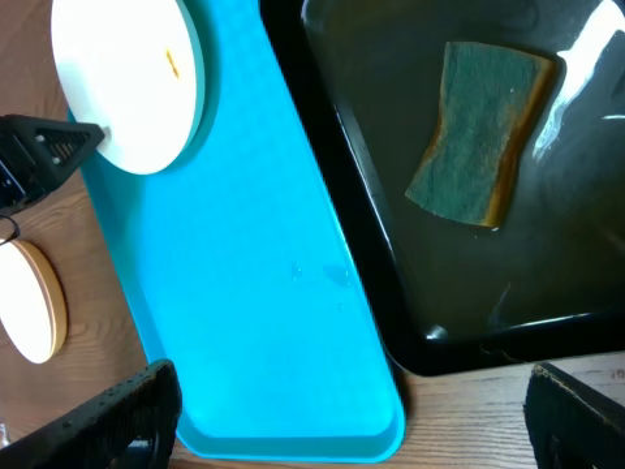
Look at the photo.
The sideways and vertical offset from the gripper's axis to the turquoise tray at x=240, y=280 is 4.0 in to the left and 4.9 in down.
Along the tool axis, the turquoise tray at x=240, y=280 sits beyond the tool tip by 10.0 in.
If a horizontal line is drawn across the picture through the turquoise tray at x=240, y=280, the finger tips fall below it.
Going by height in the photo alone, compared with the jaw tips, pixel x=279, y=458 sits lower.
